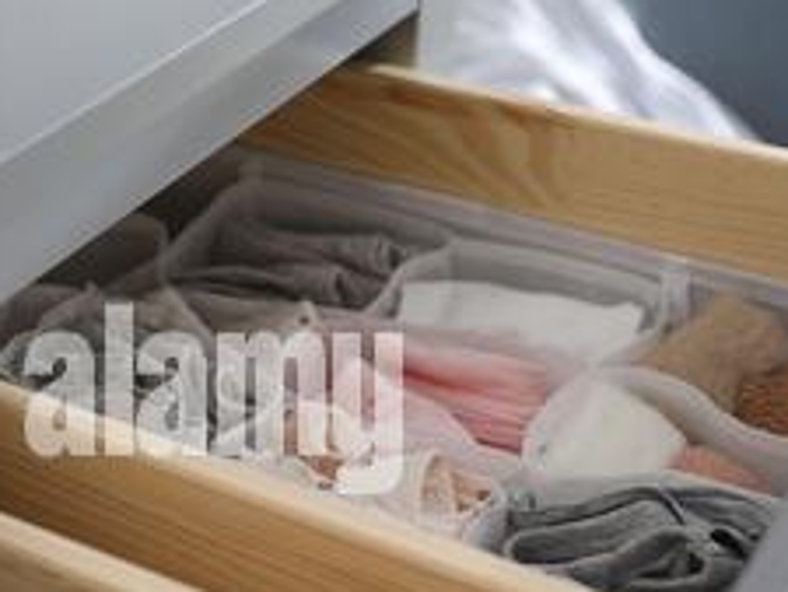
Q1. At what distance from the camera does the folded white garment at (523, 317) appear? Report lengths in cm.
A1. 107.4

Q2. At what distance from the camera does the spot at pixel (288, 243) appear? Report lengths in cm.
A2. 112.6

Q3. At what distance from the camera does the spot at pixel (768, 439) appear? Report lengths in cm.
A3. 99.9

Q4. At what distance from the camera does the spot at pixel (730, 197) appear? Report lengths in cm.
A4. 103.1

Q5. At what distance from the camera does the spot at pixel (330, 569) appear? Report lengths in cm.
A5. 83.0

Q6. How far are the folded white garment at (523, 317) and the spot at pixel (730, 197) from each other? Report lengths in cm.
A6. 10.2

